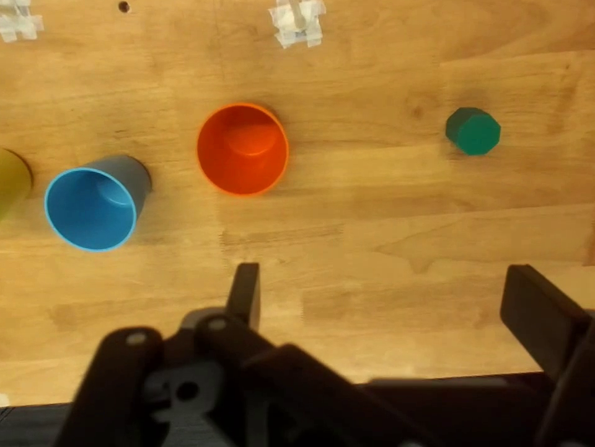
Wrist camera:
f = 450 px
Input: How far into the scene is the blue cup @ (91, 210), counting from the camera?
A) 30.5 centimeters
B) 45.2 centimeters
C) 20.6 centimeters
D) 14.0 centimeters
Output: B) 45.2 centimeters
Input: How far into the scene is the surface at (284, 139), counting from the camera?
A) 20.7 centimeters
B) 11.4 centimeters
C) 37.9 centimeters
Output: C) 37.9 centimeters
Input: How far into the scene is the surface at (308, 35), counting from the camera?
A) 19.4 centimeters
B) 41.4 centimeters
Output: B) 41.4 centimeters
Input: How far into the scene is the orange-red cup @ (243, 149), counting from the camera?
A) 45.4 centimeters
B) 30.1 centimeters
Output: A) 45.4 centimeters
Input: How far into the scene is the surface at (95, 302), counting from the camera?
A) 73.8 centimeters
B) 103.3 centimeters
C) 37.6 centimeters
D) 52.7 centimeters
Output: D) 52.7 centimeters
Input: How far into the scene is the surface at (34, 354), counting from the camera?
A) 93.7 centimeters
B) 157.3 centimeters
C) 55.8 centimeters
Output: C) 55.8 centimeters
